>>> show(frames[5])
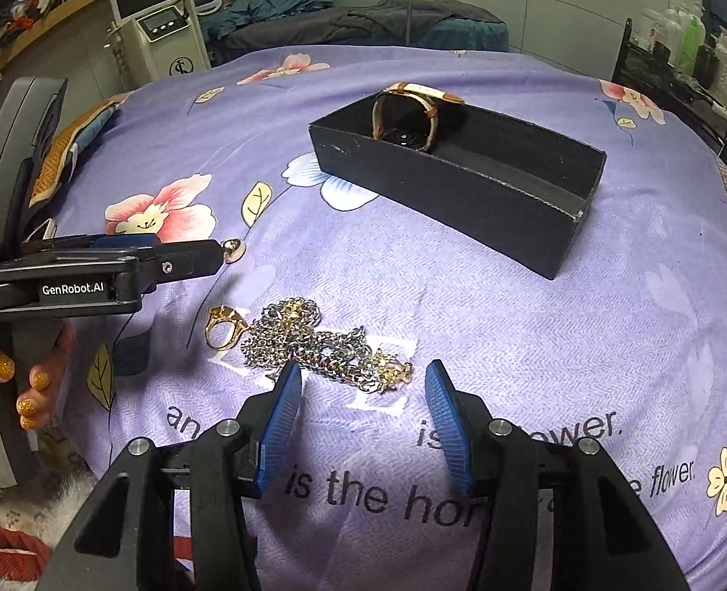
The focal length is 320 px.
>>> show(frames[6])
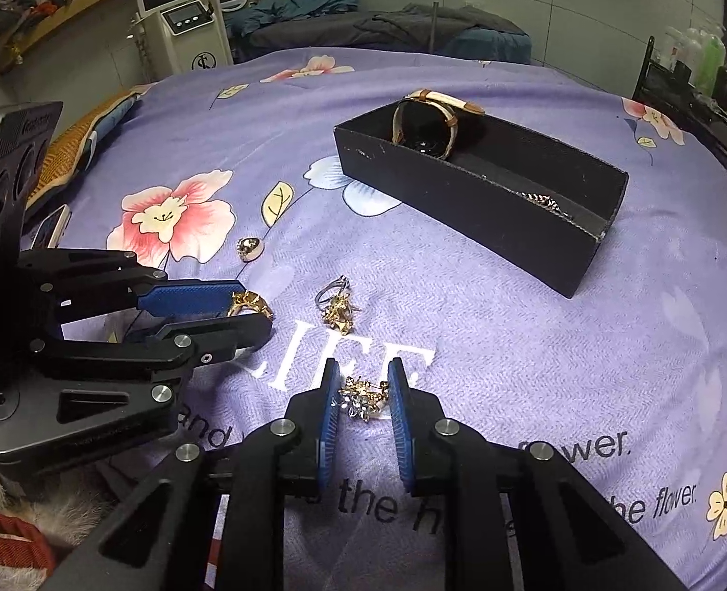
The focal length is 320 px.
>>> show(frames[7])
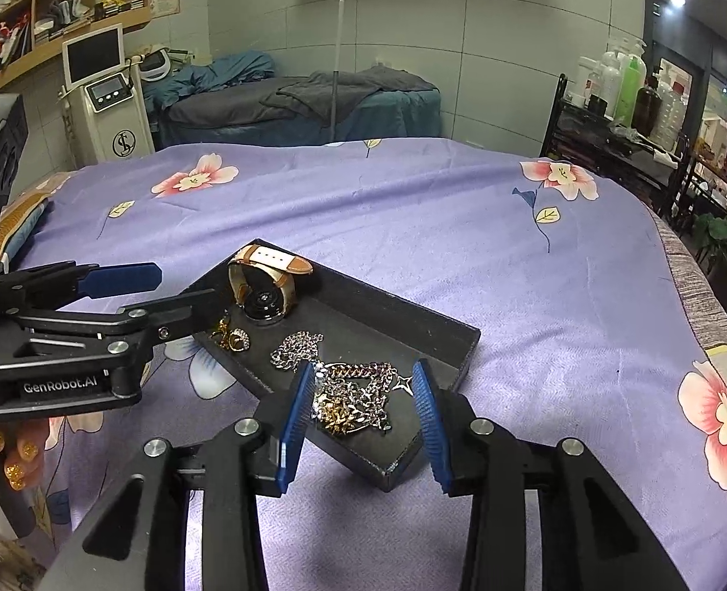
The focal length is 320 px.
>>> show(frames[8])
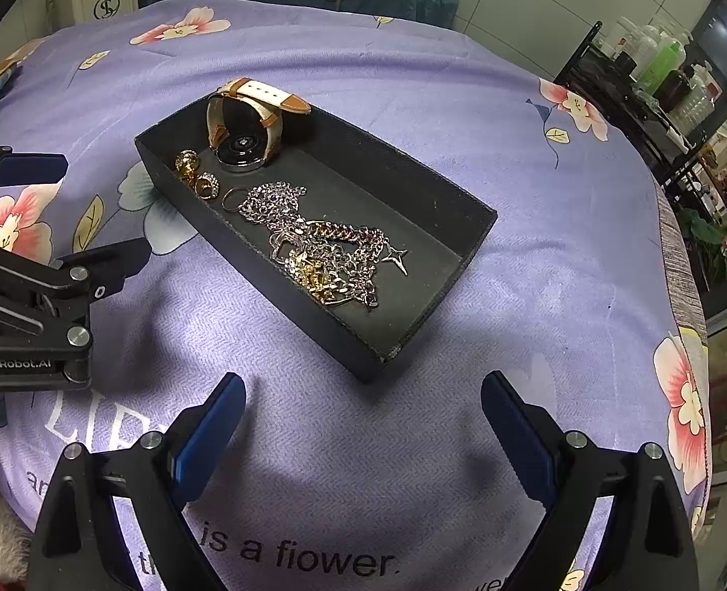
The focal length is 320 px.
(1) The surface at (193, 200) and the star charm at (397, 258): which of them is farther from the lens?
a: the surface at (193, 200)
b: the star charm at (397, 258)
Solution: b
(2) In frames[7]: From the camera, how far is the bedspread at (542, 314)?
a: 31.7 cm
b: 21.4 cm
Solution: b
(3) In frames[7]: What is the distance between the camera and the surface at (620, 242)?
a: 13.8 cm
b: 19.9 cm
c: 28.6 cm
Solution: c
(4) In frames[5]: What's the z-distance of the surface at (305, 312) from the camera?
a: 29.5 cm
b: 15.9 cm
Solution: b
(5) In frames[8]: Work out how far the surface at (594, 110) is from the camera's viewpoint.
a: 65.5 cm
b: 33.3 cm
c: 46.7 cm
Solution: b
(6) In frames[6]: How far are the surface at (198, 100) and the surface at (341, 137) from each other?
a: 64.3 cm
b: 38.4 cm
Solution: b
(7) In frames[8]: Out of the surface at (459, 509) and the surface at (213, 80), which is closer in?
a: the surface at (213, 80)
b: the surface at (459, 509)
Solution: b
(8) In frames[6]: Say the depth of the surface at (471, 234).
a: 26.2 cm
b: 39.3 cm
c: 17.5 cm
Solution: c
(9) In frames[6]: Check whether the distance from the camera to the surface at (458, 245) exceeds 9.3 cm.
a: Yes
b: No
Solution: a
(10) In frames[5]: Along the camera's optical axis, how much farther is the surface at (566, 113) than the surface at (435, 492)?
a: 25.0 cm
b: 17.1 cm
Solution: b
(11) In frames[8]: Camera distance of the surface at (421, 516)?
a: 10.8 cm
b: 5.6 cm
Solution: a
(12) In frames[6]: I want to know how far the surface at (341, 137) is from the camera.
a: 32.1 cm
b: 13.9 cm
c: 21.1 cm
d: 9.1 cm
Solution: c
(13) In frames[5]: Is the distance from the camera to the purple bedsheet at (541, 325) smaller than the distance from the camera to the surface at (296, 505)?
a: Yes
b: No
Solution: b
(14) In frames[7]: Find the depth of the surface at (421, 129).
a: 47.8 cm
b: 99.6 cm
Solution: b
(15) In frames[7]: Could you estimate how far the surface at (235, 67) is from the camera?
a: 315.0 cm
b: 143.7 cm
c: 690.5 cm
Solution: b
